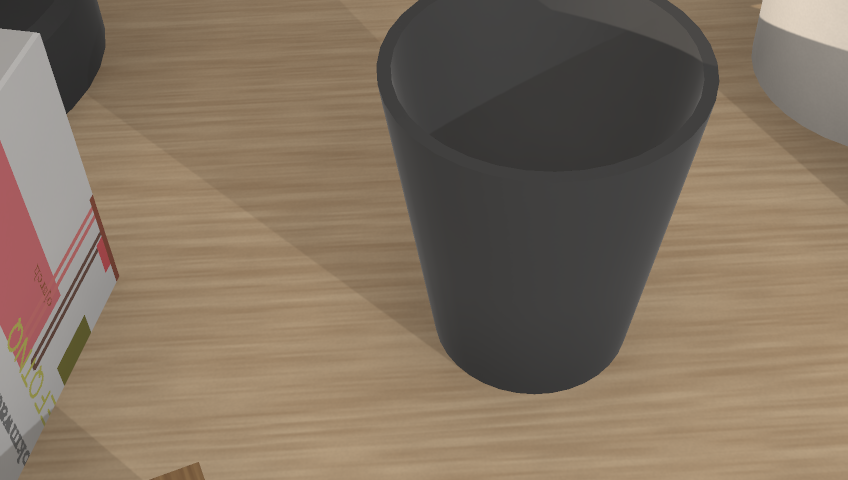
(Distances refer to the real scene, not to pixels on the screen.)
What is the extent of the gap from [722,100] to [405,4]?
11.2 cm

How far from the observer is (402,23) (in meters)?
0.255

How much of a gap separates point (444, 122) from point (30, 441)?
0.407ft

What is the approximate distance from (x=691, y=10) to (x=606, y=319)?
0.538ft

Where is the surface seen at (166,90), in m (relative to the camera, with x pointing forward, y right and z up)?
(0.372, -0.081, 0.047)

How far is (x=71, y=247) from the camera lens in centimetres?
28.7

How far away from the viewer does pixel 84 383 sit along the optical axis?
0.294 meters

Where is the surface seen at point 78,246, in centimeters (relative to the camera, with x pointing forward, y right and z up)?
(29.0, -8.5, -0.2)

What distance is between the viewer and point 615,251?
0.802 ft

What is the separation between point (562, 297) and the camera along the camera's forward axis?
0.831ft

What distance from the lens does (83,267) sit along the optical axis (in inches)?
11.61

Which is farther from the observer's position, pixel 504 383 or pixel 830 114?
pixel 830 114

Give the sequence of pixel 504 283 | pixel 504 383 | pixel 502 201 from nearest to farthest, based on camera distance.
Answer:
pixel 502 201
pixel 504 283
pixel 504 383

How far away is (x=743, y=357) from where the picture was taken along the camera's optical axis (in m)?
0.294

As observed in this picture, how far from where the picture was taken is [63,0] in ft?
1.145

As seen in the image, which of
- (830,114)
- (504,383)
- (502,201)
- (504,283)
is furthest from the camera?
(830,114)

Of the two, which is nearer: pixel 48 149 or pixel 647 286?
pixel 48 149

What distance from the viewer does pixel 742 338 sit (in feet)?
0.979

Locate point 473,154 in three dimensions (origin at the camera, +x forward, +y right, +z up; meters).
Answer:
(0.293, 0.012, 0.021)

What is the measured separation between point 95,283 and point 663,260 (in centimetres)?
15.0

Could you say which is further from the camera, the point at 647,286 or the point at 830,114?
the point at 830,114

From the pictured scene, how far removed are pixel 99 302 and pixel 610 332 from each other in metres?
0.132

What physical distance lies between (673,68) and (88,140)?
0.607 ft
